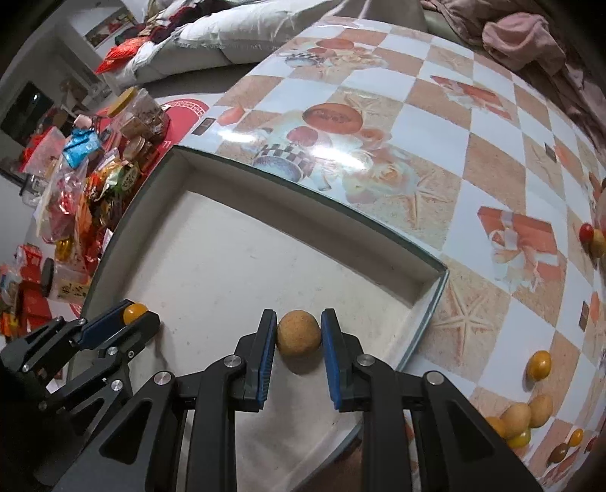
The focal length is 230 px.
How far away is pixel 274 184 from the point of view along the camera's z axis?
0.13m

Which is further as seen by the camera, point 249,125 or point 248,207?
point 249,125

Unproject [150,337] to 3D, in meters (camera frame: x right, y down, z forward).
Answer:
(-0.103, 0.056, 0.134)

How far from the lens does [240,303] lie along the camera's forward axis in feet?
0.46

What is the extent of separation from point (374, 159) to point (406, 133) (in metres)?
0.04

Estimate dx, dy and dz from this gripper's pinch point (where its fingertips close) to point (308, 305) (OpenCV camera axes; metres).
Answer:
(0.005, -0.009, 0.004)

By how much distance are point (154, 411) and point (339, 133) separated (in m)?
0.20

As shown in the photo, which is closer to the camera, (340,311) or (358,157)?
(340,311)

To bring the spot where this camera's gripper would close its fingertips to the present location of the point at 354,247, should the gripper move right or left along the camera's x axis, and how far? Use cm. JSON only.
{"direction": "right", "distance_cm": 3.2}

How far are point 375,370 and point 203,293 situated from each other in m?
0.12

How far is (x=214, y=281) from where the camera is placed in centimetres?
14.9

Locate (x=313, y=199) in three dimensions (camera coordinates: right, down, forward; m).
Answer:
(0.009, -0.031, 0.121)

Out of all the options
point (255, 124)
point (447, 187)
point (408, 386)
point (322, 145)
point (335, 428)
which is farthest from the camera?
point (255, 124)

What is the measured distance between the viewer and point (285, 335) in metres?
0.11

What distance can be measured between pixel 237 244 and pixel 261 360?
9.3 cm

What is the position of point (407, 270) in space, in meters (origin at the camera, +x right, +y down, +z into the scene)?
(0.061, 0.007, 0.118)

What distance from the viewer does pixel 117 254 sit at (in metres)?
0.15

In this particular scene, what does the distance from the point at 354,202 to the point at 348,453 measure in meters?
0.16

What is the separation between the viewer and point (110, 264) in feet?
0.49

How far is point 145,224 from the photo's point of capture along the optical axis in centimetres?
16.8

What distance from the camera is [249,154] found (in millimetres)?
177

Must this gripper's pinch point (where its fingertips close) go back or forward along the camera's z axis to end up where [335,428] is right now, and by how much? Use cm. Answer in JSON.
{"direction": "back", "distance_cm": 2.2}

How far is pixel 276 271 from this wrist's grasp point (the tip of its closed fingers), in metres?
0.03

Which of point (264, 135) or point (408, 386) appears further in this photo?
point (264, 135)

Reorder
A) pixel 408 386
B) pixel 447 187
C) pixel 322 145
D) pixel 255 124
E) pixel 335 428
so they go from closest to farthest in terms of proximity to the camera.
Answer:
pixel 408 386, pixel 335 428, pixel 447 187, pixel 322 145, pixel 255 124

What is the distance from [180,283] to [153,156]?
539 mm

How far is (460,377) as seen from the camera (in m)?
0.10
